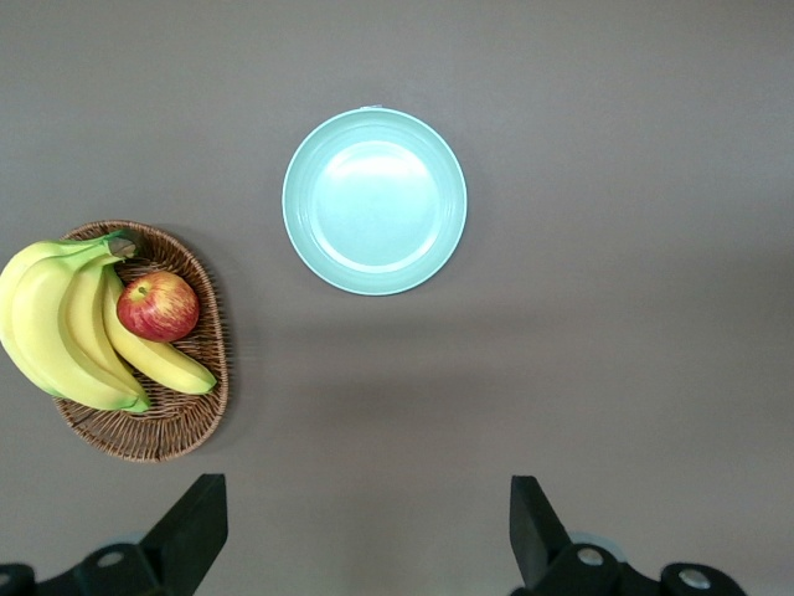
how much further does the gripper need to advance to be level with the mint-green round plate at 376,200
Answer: approx. 38.1 cm
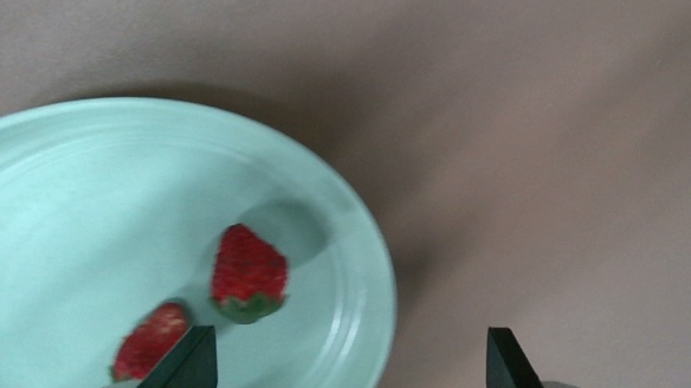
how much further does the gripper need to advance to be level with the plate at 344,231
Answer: approx. 3.7 cm
